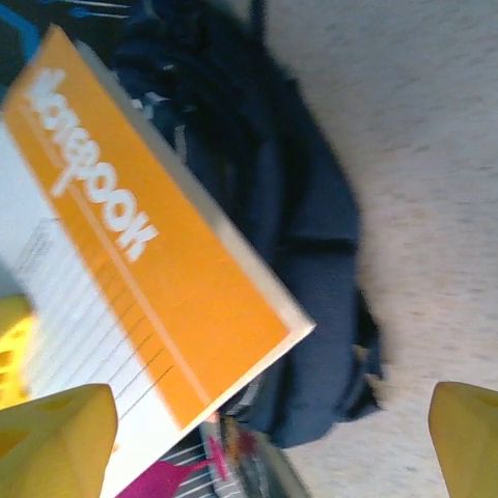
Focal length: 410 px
1. To get the bag at column 297, row 228 over to the notebook at column 131, row 259, would it have to go right or left in the image?
Left
2. Would the gripper fingertips undershoot the notebook at column 131, row 259 given a forward move of 1.5 inches? Answer yes or no.
Yes
3. Would 4 inches of travel straight ahead put the fingertips further forward than the bag at column 297, row 228? Answer yes or no.
No
